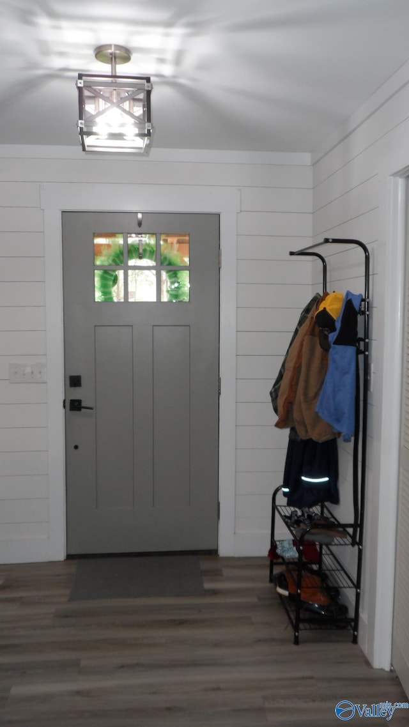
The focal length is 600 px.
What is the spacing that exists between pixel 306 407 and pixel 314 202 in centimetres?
153

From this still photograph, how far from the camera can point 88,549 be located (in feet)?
12.5

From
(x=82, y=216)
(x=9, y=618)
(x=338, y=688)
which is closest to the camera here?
(x=338, y=688)

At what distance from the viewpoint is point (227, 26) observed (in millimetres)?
2082

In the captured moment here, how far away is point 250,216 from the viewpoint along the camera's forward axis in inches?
148

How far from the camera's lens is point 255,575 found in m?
3.60

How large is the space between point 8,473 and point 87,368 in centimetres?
81

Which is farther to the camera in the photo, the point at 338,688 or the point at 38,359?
the point at 38,359

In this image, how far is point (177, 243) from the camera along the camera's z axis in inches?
148

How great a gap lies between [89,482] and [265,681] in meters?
1.68

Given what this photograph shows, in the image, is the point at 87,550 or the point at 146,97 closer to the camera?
the point at 146,97

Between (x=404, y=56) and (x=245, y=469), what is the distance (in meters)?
2.47

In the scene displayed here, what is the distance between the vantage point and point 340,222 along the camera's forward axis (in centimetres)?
326

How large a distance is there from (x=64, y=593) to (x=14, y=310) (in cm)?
168

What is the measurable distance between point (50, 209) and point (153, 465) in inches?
67.0

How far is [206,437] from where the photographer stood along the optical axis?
12.6 ft

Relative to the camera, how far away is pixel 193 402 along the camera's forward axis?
3807mm

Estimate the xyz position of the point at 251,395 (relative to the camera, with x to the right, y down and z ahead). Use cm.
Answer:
(30, 20, 383)

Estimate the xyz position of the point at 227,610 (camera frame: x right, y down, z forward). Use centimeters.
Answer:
(12, 131, 319)

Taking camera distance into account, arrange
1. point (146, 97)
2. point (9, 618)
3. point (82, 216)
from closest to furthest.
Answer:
point (146, 97)
point (9, 618)
point (82, 216)

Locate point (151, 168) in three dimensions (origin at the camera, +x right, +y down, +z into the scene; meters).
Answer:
(-0.32, -1.20, 3.68)

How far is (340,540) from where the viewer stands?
3.27m
